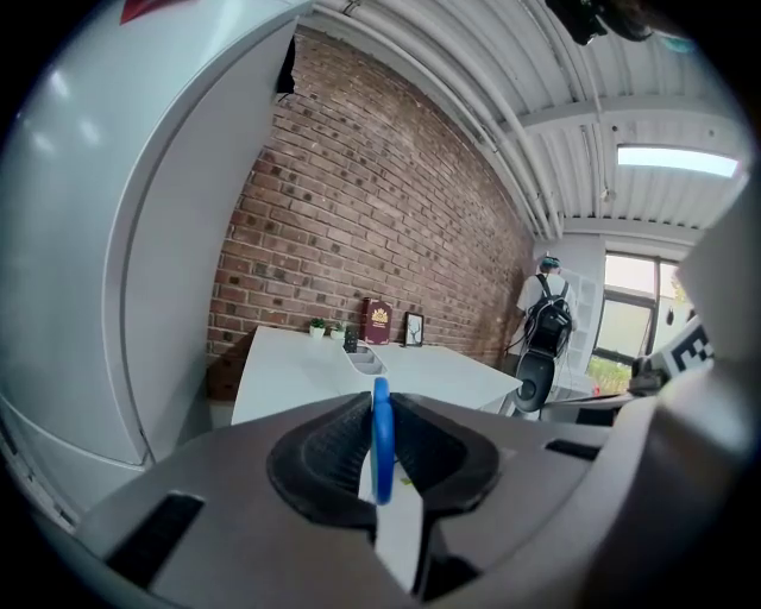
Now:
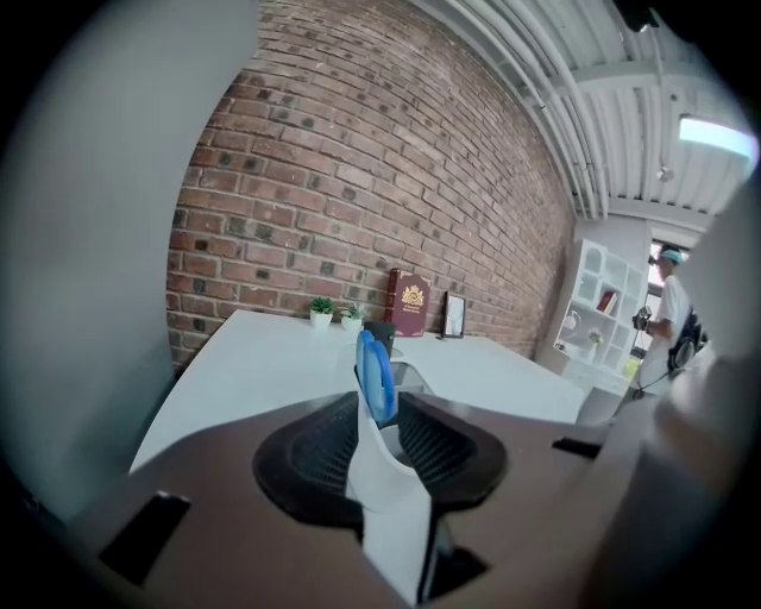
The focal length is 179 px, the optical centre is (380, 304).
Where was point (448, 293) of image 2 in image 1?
[408, 312]
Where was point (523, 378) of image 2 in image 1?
[464, 372]
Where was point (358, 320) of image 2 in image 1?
[342, 333]
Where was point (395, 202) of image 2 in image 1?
[366, 252]
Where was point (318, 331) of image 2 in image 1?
[315, 341]
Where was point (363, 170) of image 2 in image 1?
[345, 231]
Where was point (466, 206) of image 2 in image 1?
[420, 248]
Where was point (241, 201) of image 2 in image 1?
[264, 252]
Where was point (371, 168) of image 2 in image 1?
[350, 229]
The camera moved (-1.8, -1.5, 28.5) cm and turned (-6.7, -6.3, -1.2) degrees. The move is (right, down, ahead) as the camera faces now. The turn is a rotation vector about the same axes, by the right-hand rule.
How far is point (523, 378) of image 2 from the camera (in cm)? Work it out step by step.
In image 1: (464, 372)
Lens distortion: too large to triangulate
Depth: about 52.9 cm
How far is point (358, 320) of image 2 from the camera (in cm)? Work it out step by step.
In image 1: (342, 333)
Lens distortion: small
With the camera's turn undone = (342, 333) rotated by (6.7, 6.3, 1.2) degrees = (362, 311)
Shift in y = 311 - 320 = -9 px, too small to triangulate
Depth: about 54.9 cm
